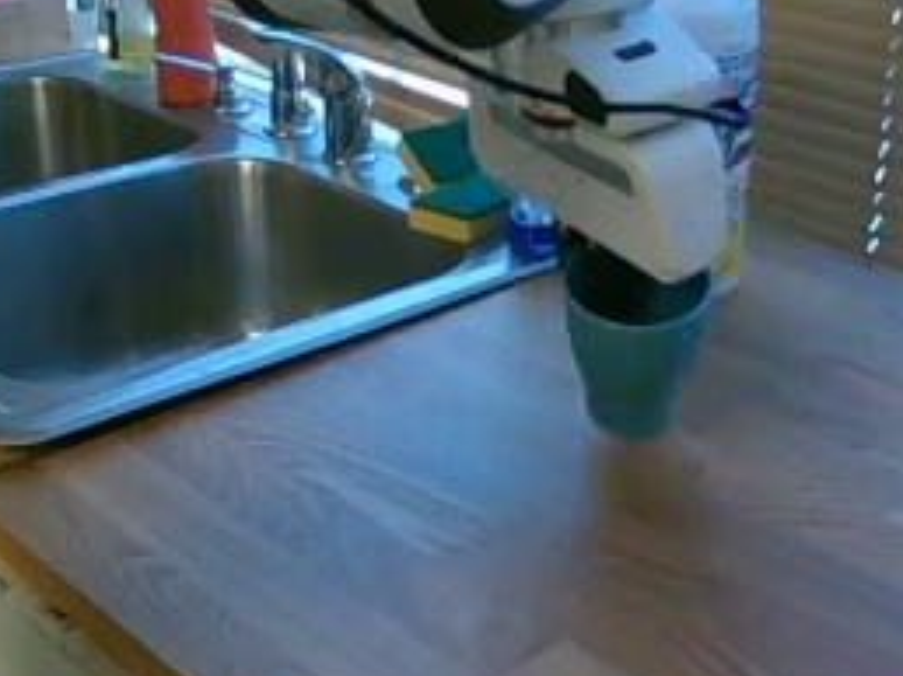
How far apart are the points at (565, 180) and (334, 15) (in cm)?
16.8
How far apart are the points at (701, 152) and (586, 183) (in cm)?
8.1
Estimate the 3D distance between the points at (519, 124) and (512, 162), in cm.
2.7
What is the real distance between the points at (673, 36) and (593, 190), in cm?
8.8
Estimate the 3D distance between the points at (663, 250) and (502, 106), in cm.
15.9
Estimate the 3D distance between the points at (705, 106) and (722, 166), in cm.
3.0
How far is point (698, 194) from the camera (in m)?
0.668
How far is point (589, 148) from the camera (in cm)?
71.0
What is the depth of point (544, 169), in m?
0.757
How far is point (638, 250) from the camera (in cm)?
70.4
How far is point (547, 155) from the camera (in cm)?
74.7
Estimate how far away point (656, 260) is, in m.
0.694
